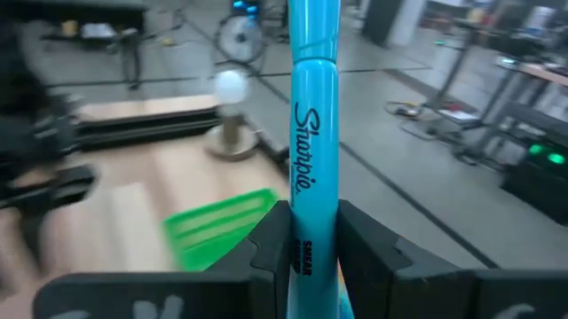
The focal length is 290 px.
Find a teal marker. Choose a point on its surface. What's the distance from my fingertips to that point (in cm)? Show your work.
Where the fingertips would meet: pixel (313, 210), depth ≈ 10.9 cm
Teal marker: pixel (312, 133), depth ≈ 9.0 cm
Forward = object depth − fingertip depth = 9.0 − 10.9 = -1.9 cm
Right of the fingertips ≈ -0.2 cm
Down from the fingertips ≈ -2.7 cm
Straight-line distance = √(forward² + right² + down²) = √((-1.9)² + (-0.2)² + (-2.7)²) = 3.3 cm
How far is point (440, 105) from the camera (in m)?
3.151
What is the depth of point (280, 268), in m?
0.067
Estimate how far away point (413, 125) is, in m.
2.930
